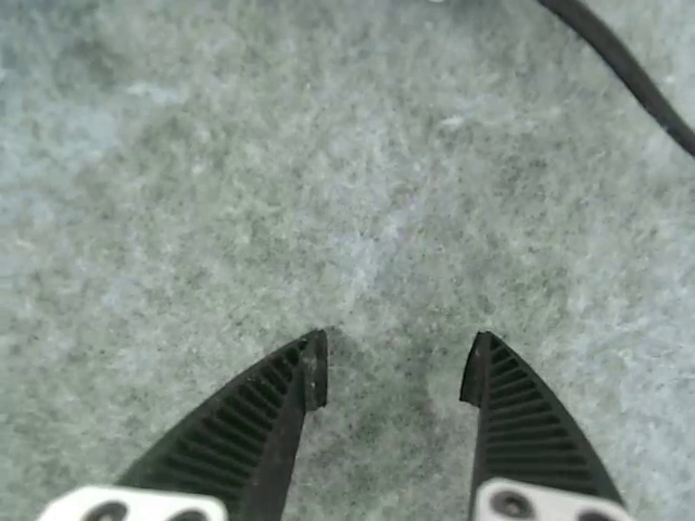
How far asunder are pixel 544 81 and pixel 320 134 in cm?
5.8

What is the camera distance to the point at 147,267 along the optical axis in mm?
110

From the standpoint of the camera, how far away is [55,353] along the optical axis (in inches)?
4.30

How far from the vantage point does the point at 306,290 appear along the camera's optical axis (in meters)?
0.120

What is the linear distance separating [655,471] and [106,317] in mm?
177

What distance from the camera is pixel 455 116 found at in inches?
4.70

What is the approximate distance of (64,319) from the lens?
0.354ft

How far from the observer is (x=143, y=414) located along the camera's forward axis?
0.385ft

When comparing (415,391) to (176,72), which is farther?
(415,391)

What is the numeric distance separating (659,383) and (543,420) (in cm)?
8.9

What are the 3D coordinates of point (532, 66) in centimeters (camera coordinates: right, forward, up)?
(4.3, 12.1, 4.8)

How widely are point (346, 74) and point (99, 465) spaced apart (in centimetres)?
10.9

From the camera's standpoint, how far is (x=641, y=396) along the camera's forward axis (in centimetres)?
15.6

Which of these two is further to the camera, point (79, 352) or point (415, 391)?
point (415, 391)

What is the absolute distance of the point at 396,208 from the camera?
0.121m

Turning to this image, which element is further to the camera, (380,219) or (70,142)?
(380,219)

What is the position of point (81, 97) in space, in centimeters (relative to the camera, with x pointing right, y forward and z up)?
(-5.6, 9.9, 3.3)
